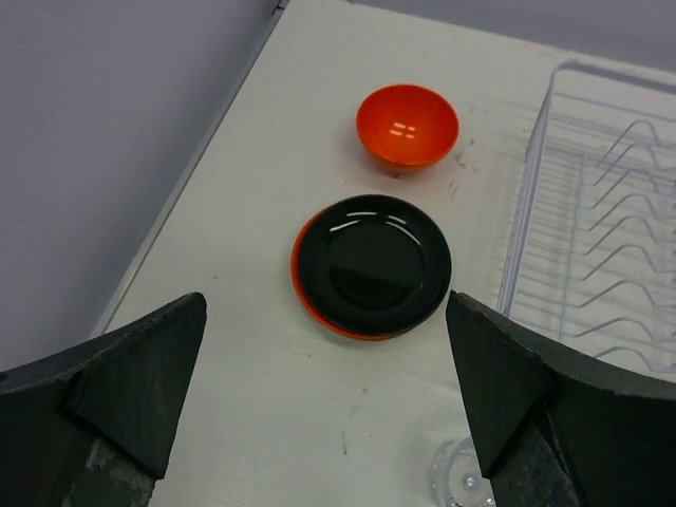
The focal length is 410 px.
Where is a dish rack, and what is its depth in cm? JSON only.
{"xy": [589, 275], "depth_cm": 43.5}
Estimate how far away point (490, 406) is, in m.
0.111
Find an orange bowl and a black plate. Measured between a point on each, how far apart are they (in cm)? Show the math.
Orange bowl: at (407, 124), depth ≈ 48.4 cm
Black plate: at (374, 258), depth ≈ 41.8 cm
Offset in the image plane ≈ 16.3 cm
Depth offset = 48.4 - 41.8 = 6.6 cm
Straight-line distance = √(offset in the image plane² + depth offset²) = √(16.3² + 6.6²) = 17.6 cm
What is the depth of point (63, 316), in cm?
41.4
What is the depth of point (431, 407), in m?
0.384
